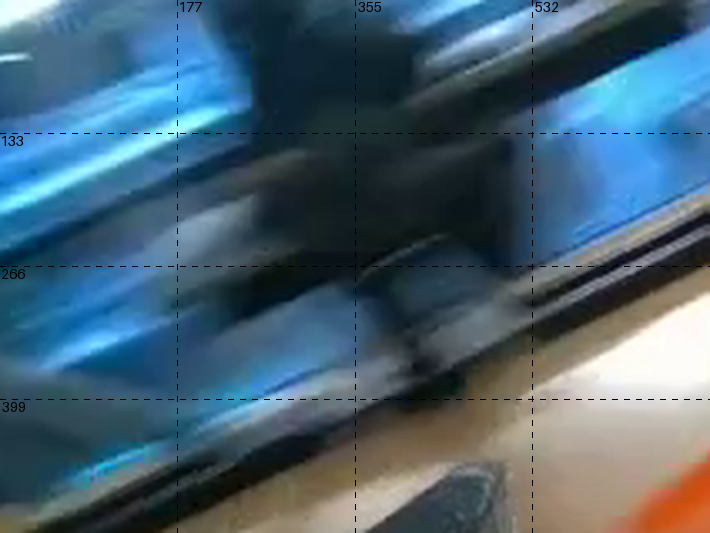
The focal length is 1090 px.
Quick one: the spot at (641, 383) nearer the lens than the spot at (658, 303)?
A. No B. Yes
B
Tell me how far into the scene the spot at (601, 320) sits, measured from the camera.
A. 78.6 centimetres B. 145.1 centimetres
A
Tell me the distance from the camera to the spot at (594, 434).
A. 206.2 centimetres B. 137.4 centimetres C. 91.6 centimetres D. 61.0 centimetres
D
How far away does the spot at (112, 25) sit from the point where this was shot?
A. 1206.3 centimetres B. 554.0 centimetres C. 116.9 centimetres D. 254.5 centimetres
D
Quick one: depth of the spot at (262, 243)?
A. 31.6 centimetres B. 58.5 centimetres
B
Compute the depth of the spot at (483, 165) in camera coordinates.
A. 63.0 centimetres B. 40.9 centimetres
A
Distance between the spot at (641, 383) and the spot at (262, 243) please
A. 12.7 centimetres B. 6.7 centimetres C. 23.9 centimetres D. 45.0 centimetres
C
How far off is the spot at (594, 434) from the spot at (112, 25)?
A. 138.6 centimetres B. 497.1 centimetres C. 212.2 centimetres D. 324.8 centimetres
C
